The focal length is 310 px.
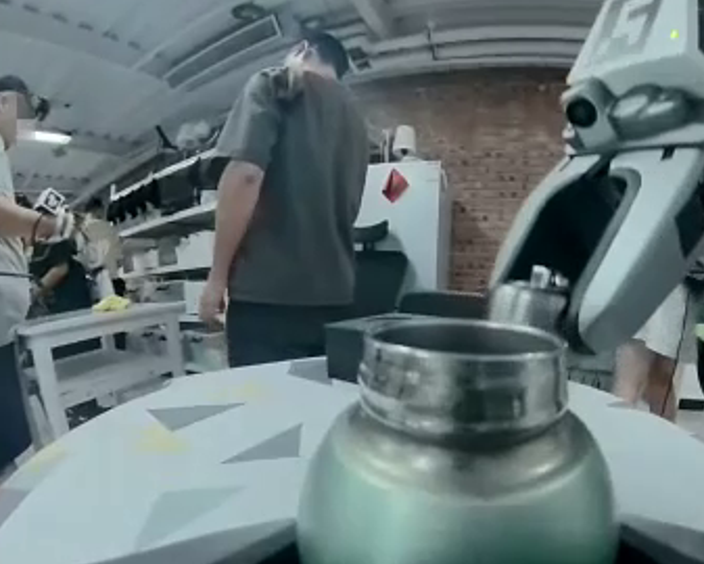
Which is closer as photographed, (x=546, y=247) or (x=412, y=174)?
(x=546, y=247)

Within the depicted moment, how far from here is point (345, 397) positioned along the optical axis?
32.5 centimetres

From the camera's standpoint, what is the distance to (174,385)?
40.2 cm

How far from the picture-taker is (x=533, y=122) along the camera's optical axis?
6.605 ft

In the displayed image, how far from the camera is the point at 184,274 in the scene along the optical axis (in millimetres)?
2805

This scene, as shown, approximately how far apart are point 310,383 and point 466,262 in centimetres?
208.0

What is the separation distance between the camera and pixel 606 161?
0.13 m

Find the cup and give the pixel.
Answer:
(458, 548)

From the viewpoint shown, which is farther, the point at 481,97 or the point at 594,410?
the point at 481,97

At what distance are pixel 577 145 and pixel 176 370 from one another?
4.682 ft

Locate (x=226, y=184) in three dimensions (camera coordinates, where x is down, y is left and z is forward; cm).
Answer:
(-21.4, 27.4, 71.7)

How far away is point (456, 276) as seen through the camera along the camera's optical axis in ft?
7.46

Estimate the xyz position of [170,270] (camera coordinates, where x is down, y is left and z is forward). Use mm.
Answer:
(-149, 1559, 2748)

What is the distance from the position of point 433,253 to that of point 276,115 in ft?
3.94

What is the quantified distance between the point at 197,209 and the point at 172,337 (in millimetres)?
1631

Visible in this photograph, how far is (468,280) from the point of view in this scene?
223.0 cm

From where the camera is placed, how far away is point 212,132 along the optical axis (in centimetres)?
274.8

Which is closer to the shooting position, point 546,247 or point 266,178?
point 546,247
